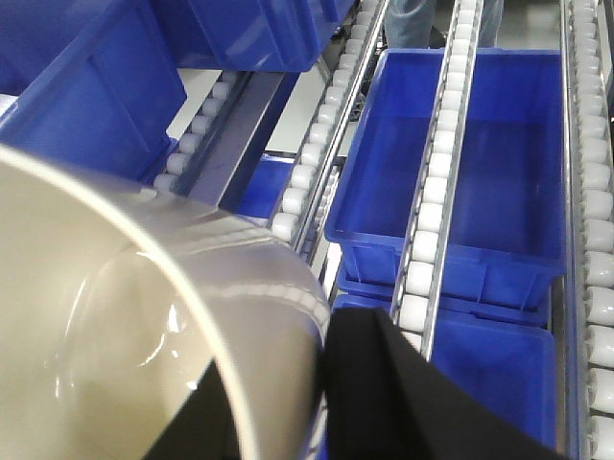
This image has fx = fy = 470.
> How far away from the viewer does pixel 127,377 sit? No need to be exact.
6 inches, roughly.
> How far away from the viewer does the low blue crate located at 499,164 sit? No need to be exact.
36 inches, roughly.
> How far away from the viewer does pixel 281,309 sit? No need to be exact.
4 inches, roughly.
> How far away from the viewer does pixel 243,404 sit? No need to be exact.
3 inches, roughly.
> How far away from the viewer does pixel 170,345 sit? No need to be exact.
6 inches, roughly.
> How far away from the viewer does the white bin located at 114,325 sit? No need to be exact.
6 inches, roughly.
